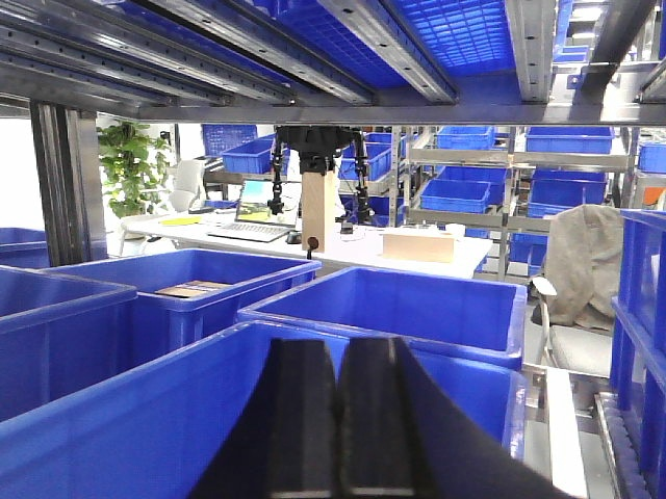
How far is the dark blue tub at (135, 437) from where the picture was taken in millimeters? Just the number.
401
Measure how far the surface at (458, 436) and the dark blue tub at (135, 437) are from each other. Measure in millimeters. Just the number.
384
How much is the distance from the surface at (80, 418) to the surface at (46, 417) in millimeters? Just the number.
20
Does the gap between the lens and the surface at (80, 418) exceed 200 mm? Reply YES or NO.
YES
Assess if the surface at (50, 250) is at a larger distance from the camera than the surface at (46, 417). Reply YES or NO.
YES
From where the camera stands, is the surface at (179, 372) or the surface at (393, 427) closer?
surface at (393, 427)
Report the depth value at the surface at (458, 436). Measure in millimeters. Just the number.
82
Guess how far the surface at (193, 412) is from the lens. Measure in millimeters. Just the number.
500
